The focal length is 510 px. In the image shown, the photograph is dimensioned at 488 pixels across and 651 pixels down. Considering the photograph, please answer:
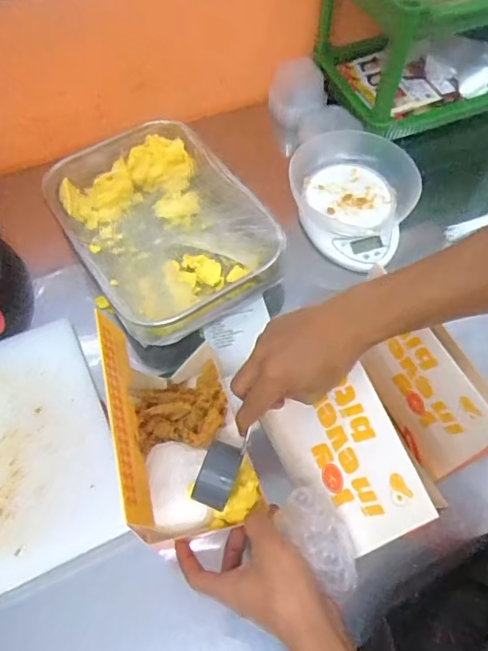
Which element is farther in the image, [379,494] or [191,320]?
[191,320]

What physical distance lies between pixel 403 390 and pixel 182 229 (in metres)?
0.353

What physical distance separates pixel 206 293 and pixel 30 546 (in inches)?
12.50

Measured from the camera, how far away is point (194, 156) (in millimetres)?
654

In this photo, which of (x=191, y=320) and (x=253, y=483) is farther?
(x=191, y=320)

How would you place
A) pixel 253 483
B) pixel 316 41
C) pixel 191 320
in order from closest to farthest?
pixel 253 483 < pixel 191 320 < pixel 316 41

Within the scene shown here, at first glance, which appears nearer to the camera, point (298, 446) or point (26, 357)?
point (298, 446)

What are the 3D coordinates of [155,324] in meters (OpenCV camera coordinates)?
(-0.093, -0.001, 0.540)

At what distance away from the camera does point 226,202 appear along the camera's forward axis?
608 millimetres

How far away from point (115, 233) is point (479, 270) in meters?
0.452

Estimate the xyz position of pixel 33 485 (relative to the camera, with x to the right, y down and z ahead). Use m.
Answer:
(-0.204, 0.156, 0.498)

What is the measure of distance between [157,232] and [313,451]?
1.179 feet

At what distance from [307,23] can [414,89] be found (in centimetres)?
18.1

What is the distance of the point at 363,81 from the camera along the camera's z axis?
751mm

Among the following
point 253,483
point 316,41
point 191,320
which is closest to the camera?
point 253,483

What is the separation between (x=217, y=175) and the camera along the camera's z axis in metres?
0.630

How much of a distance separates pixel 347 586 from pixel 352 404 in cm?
13.9

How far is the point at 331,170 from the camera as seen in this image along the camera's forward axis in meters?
0.669

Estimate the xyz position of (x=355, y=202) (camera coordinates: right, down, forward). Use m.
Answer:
(0.141, -0.154, 0.644)

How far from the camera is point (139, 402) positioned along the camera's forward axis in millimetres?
535

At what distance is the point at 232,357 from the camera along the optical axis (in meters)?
0.577

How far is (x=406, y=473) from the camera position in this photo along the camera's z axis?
1.252 feet

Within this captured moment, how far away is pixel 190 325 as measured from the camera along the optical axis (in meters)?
0.560
